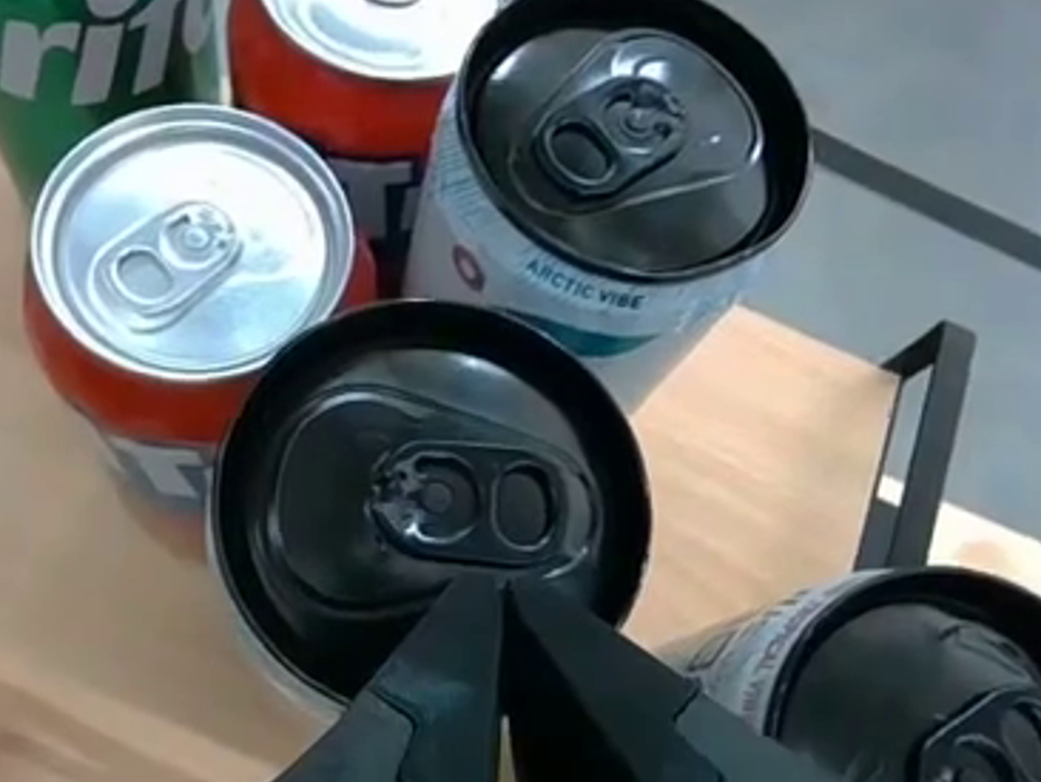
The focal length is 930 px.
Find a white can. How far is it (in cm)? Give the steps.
Pixel: (615, 186)
Opposite edges: (449, 93), (757, 253)
Apparent span = sqrt((757 - 449)^2 + (253 - 93)^2) = 347 px
True span ≈ 4.8 cm
Depth = focal length * true span / apparent span = 930 * 4.8 / 347 = 12.9 cm
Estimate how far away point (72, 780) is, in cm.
36.9
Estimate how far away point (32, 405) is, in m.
0.27
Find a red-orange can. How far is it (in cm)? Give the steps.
Pixel: (197, 248)
Opposite edges: (90, 422), (282, 130)
Apparent span = sqrt((282 - 90)^2 + (422 - 130)^2) = 349 px
True span ≈ 6.1 cm
Depth = focal length * true span / apparent span = 930 * 6.1 / 349 = 16.3 cm
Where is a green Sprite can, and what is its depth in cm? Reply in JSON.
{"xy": [83, 38], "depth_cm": 20.0}
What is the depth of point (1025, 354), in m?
1.54
